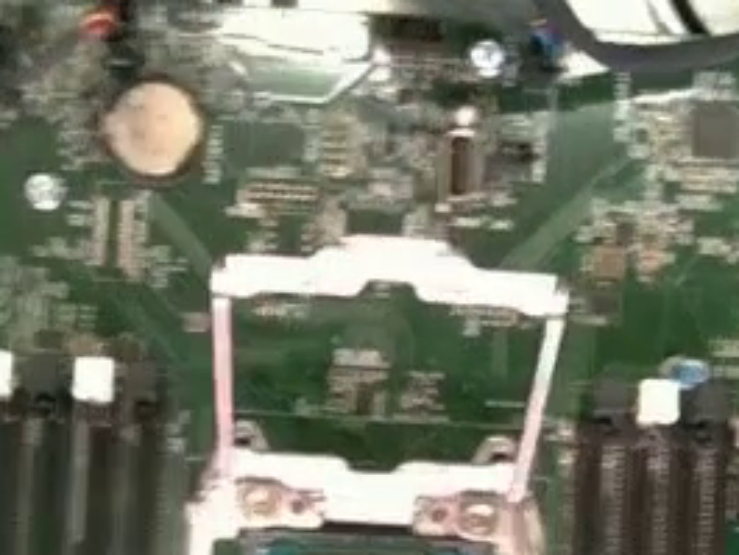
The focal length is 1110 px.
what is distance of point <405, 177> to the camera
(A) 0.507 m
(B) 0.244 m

(B) 0.244 m

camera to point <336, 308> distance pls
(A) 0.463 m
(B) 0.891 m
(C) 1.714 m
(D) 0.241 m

(D) 0.241 m

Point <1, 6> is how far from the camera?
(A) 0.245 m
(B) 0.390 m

(A) 0.245 m

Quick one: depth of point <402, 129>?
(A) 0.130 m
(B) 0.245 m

(B) 0.245 m

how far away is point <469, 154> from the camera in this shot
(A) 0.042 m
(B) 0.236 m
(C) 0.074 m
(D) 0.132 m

(B) 0.236 m

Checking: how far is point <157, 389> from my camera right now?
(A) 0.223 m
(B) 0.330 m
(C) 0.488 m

(A) 0.223 m

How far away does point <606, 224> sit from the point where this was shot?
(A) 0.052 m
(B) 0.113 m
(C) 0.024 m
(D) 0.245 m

(D) 0.245 m

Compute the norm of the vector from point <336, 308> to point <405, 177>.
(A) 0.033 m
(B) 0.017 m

(A) 0.033 m

